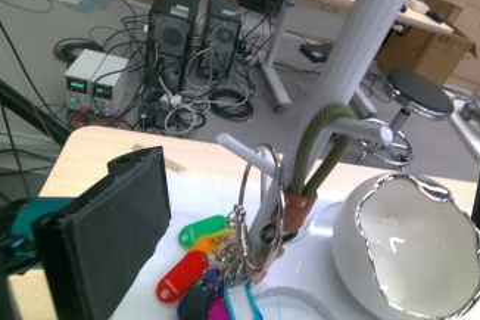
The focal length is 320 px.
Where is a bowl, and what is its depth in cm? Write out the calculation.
Position in the image: (408, 260)
Endpoints: (333, 249), (479, 244)
Apparent span = √((479 − 333)² + (249 − 244)²) = 146 px
True span ≈ 13.6 cm
Depth = focal length × true span / apparent span = 320 × 13.6 / 146 = 29.8 cm
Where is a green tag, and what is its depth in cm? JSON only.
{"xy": [209, 226], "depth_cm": 29.8}
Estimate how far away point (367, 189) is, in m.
0.283
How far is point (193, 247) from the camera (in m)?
0.277
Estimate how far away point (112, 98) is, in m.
1.185
